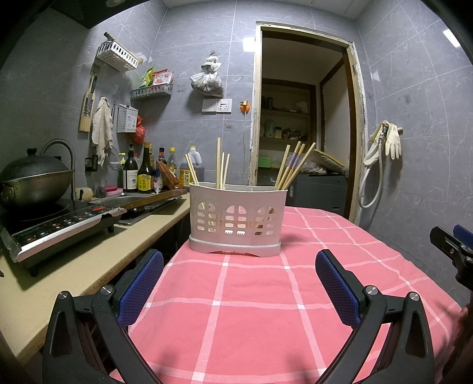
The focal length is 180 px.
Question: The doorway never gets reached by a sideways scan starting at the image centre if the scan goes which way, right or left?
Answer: Left.

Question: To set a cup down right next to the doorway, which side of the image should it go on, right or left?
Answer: Right.

